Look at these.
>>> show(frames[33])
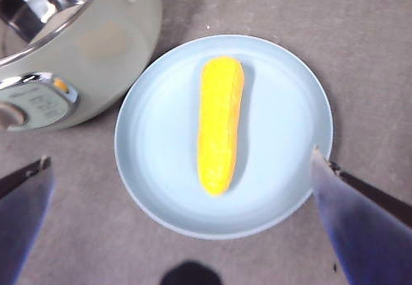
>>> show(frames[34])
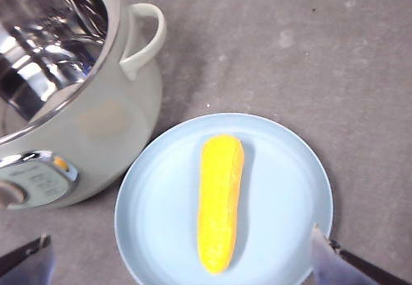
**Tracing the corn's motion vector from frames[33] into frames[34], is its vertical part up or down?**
Down

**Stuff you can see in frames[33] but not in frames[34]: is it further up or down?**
Down

